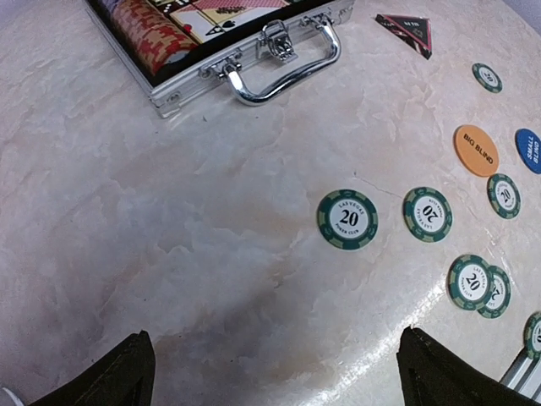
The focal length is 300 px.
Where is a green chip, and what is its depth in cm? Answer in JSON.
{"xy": [347, 213], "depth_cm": 18.8}
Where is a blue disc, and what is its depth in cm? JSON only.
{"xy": [528, 143], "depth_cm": 21.6}
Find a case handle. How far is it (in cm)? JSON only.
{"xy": [301, 74], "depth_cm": 21.4}
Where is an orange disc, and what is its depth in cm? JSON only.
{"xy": [474, 145], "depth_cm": 20.8}
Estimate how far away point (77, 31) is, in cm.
24.7
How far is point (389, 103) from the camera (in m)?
0.221
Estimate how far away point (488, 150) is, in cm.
20.8
